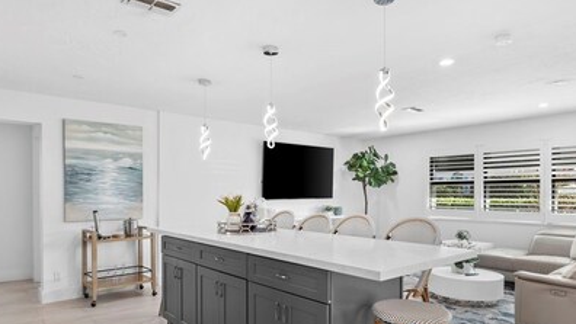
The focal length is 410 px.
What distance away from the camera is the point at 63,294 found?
183 inches

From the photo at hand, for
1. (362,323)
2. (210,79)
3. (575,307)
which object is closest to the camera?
(362,323)

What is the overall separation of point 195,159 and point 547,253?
16.1 ft

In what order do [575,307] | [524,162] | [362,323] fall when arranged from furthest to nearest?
1. [524,162]
2. [575,307]
3. [362,323]

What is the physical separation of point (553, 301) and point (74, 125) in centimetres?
514

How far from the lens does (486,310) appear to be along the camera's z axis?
4228 mm

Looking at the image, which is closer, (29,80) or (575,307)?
(575,307)

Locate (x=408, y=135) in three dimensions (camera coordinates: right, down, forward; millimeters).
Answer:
(2220, -458, 7753)

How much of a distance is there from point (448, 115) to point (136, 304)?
4802mm

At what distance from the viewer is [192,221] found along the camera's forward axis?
19.4 feet

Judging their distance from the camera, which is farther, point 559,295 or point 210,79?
point 210,79

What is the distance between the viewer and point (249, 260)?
8.38ft

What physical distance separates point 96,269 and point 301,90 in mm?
3071

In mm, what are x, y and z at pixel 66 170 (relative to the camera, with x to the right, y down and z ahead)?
(-2590, 114, 4787)

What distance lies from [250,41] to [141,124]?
2.85 m

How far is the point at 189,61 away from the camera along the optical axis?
360 centimetres

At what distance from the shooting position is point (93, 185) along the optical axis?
4957 millimetres

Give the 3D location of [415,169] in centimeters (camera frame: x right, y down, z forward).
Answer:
(232, 16, 760)

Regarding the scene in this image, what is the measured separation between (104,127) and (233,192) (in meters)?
2.14

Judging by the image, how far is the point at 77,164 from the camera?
4861 millimetres

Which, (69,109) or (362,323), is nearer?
(362,323)

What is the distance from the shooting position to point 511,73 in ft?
13.0

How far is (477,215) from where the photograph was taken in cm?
668
